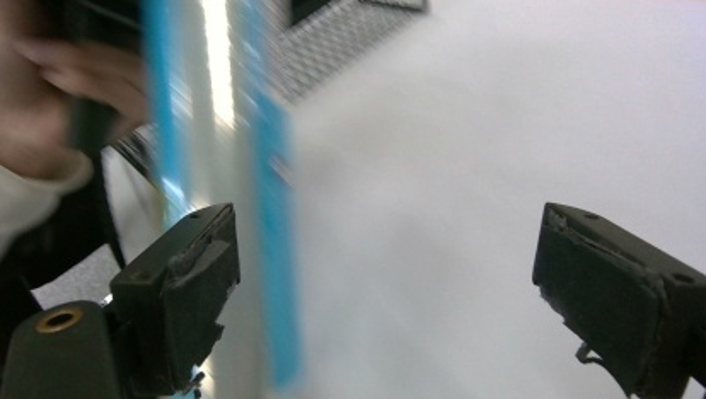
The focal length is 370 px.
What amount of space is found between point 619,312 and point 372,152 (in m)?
0.263

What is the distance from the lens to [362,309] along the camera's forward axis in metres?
0.230

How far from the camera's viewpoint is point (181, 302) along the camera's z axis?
0.067 m

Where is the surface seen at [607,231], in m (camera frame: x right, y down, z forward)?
(0.054, 0.007, 0.078)

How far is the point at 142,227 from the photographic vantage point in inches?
13.91

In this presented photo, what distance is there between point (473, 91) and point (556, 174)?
120mm

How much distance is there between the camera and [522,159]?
0.266 m

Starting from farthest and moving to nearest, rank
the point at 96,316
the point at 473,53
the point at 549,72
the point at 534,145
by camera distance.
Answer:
the point at 473,53, the point at 549,72, the point at 534,145, the point at 96,316

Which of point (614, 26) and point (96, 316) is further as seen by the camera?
point (614, 26)

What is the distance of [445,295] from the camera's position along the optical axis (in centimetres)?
21.9

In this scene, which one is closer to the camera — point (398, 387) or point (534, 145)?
point (398, 387)

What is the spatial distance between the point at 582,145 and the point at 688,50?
13.1 centimetres

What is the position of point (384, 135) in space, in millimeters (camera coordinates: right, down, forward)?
(28, -57, 332)

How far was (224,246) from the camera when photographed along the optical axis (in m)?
0.085

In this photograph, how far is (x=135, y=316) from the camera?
0.063 meters

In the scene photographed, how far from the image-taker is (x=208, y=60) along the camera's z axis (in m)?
0.156

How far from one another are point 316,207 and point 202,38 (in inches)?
6.56

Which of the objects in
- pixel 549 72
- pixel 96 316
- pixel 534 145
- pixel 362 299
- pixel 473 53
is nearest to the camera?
pixel 96 316

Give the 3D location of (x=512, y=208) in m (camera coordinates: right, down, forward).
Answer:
(0.105, 0.006, 0.242)

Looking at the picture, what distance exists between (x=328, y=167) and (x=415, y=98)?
0.110 meters

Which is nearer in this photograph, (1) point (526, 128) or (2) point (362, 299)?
(2) point (362, 299)

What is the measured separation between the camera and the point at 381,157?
12.38 inches

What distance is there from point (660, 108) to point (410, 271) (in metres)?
0.213
